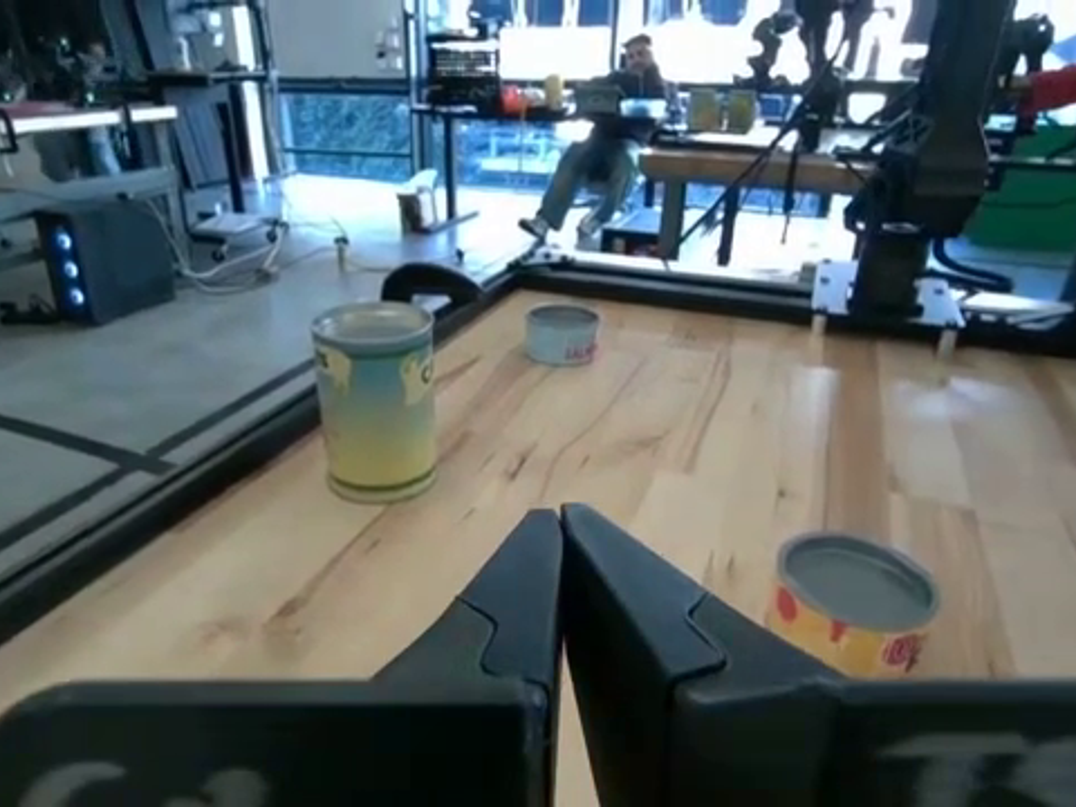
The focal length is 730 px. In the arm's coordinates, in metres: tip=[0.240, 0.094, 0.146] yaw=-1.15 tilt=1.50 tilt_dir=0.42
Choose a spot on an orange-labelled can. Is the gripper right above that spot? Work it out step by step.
Orange-labelled can: pixel (859, 604)
Where the gripper would land: below the image
Error right in the image ≈ 0.142 m
Error up in the image ≈ 0.149 m
Image right, in the arm's axes = (cos(yaw), sin(yaw)) = (cos(-1.15), sin(-1.15)) = (0.408, -0.913)
Image up, in the arm's axes = (-sin(yaw), cos(yaw)) = (0.913, 0.408)
Move = error right × image right + error up × image up = 0.142 × (0.408, -0.913) + 0.149 × (0.913, 0.408) = (0.194, -0.069) m
New position = tip + move = (0.240, 0.094) + (0.194, -0.069) = (0.434, 0.025) m
Distance to move = √(0.194² + (-0.069)²) = 0.206 m
Lined up (within 0.02 m)? 0.206 ≥ 0.02, so no
